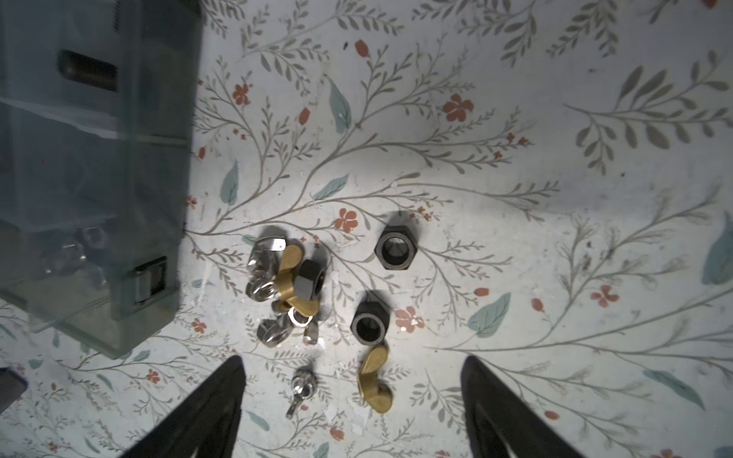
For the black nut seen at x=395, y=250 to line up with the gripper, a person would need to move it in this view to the left.
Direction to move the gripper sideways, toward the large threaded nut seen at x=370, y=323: right.
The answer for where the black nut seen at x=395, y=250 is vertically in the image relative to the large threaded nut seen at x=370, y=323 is up.
